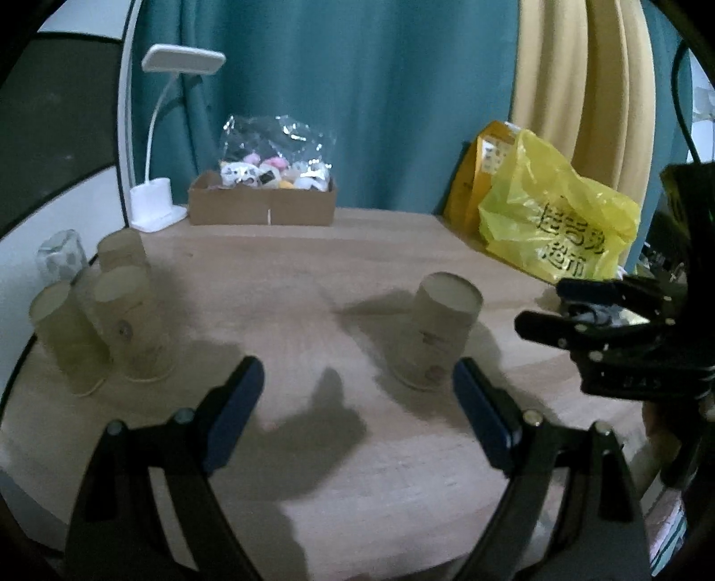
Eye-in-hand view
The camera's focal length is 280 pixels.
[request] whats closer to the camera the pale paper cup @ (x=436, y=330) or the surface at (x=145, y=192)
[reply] the pale paper cup @ (x=436, y=330)
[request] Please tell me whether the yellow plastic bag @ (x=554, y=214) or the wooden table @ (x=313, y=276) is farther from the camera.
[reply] the yellow plastic bag
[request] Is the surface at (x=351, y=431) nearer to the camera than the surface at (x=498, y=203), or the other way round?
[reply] the surface at (x=351, y=431)
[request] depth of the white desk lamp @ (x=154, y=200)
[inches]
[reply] ~15.0 inches
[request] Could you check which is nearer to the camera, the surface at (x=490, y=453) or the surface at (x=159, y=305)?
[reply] the surface at (x=490, y=453)
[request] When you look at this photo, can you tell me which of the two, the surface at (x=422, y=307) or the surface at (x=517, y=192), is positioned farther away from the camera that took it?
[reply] the surface at (x=517, y=192)
